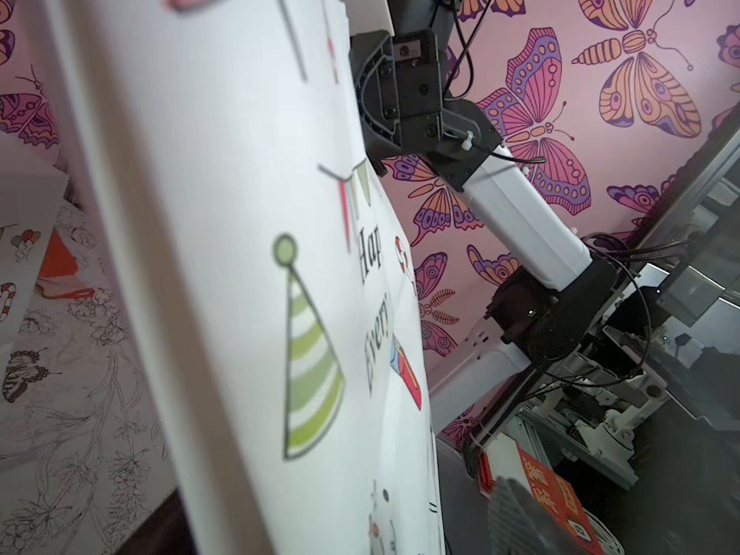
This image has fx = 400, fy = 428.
Q1. Any idea how far the surface at 12,51 is from the surface at 560,331? Tell me briefly.
A1. They're about 86.9 centimetres apart.

Q2. Give me the range from the camera to the surface at 533,108. Tell me briefly.
A2. About 66.7 centimetres.

Q3. What's the z-distance of the surface at 12,51 from the camera? Tell me briefly.
A3. Close to 59.4 centimetres.

Q4. How far does the surface at 560,331 lie from the point of view of this shot? Tell me briefly.
A4. Looks like 43.9 centimetres.

